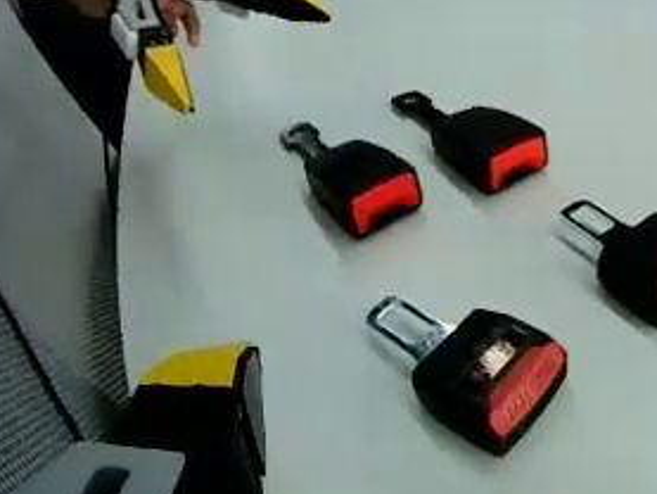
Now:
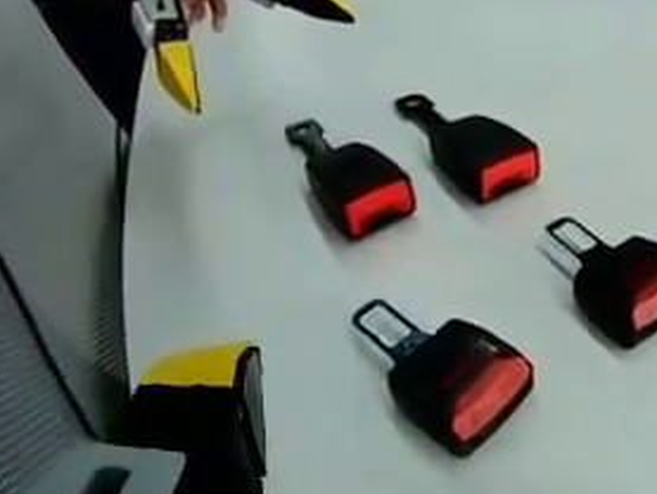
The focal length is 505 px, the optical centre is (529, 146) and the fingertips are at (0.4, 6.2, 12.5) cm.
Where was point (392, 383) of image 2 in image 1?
[417, 382]
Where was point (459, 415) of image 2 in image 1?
[495, 409]
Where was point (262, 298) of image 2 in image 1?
[265, 302]
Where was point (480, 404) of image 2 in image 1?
[515, 397]
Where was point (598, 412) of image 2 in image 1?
[633, 393]
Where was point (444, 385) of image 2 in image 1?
[475, 380]
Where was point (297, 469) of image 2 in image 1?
[313, 477]
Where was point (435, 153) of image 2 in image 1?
[437, 146]
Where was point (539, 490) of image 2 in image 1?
[568, 480]
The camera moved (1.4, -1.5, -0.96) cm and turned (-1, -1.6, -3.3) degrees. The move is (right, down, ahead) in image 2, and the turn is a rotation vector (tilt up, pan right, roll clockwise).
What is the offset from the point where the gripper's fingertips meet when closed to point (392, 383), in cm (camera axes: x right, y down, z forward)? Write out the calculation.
Same point in image 1: (417, 382)
Lens distortion: too large to triangulate
Depth ≈ 20.2 cm
Right of the camera ≈ -6.1 cm
Down from the camera ≈ 10.6 cm
From the fingertips = (right, down, depth) - fingertips = (-6.1, 10.6, 20.2) - (0.4, 6.2, 12.5) = (-6.5, 4.4, 7.7) cm
Between the fingers? no
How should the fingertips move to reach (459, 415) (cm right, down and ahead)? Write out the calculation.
Same point in image 1: (495, 409)
Lens distortion: too large to triangulate
Depth ≈ 18.3 cm
Right of the camera ≈ -2.9 cm
Down from the camera ≈ 10.9 cm
From the fingertips = (right, down, depth) - fingertips = (-2.9, 10.9, 18.3) - (0.4, 6.2, 12.5) = (-3.3, 4.7, 5.8) cm
Between the fingers? no
